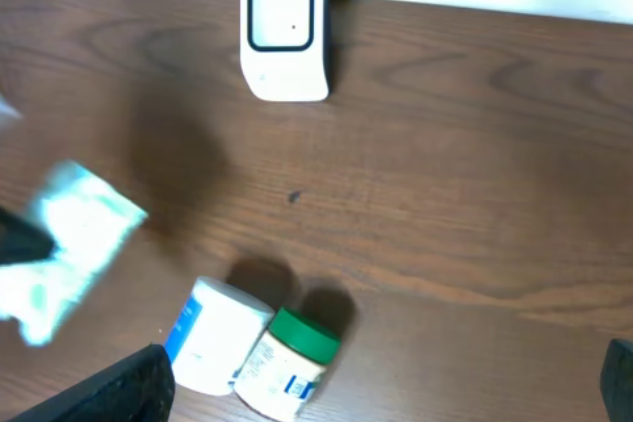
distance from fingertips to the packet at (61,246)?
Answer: Around 0.357 m
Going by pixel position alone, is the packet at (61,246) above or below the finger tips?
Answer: Above
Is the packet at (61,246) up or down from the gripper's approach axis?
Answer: Down
